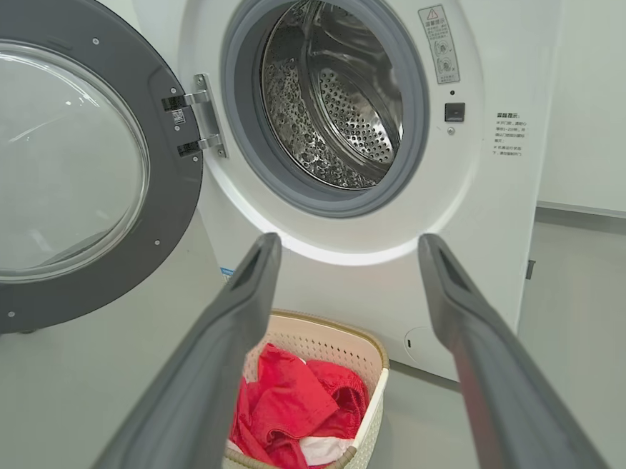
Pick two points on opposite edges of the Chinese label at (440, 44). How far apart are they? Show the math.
Real size: about 7.9 cm
Edges: (430, 7), (451, 82)
Size in pixels = sqrt((451 - 430)^2 + (82 - 7)^2) = 78 px
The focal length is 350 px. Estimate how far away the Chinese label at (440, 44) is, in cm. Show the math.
Depth = focal length * real size / size in pixels = 350 * 7.9 / 78 = 35.4 cm
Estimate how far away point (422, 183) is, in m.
0.457
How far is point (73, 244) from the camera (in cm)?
48.0
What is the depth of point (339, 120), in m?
0.863
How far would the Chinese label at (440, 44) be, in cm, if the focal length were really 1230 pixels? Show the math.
Depth = focal length * real size / size in pixels = 1230 * 7.9 / 78 = 124.6 cm
